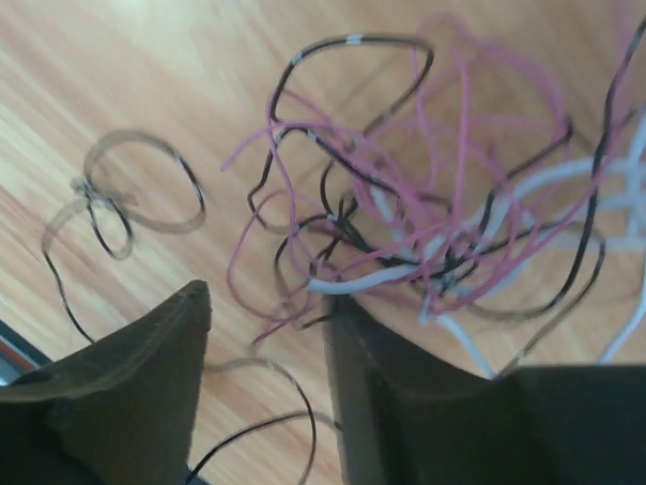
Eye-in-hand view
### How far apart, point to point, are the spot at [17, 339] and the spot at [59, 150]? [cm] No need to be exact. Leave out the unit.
12

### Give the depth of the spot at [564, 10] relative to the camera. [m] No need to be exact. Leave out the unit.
0.13

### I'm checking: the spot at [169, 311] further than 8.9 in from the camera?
No

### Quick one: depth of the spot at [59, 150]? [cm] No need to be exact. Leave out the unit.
17

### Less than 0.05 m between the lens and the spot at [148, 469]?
No

